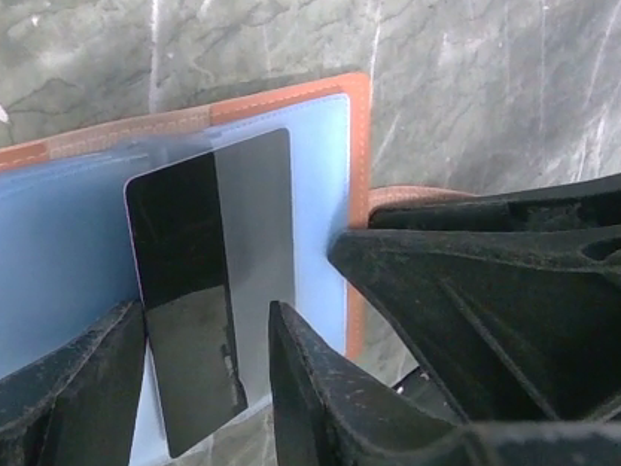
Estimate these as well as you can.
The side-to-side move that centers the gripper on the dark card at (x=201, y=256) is 0.4 in left.
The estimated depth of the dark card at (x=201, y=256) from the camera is 6.3 in.
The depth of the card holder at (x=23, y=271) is 5.4 in.
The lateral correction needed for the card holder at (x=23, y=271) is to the left.
